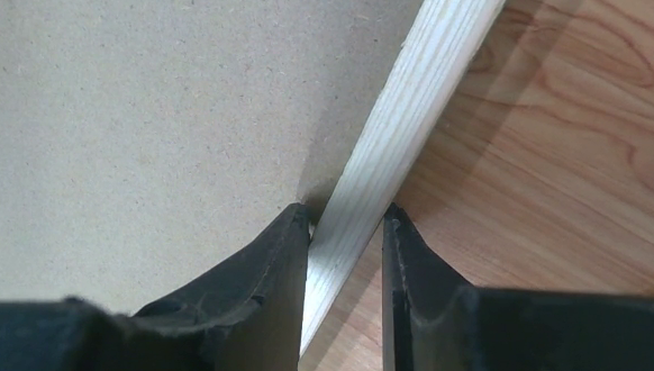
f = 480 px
The depth of the point at x=312, y=168 is 15 centimeters.
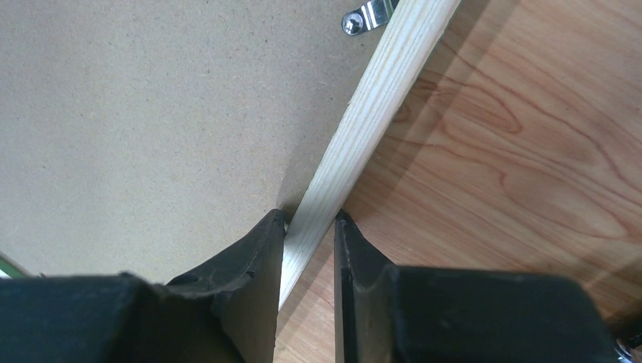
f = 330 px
The depth of the point at x=484, y=90 is 11 centimeters.
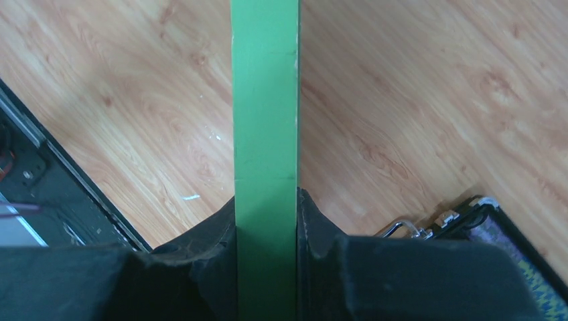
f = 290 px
The depth of the point at x=312, y=25 is 42 centimeters.
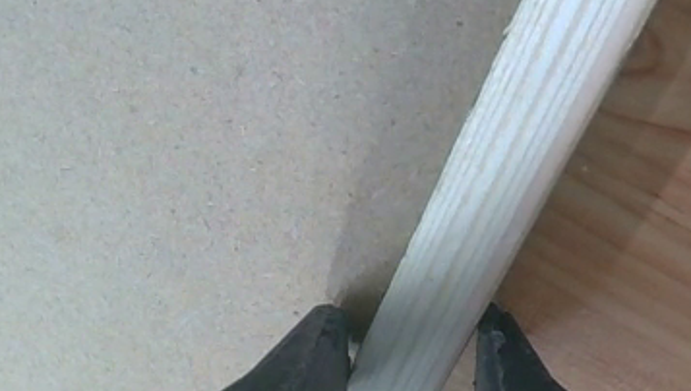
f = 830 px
The depth of the point at x=124, y=268 is 17 centimeters.
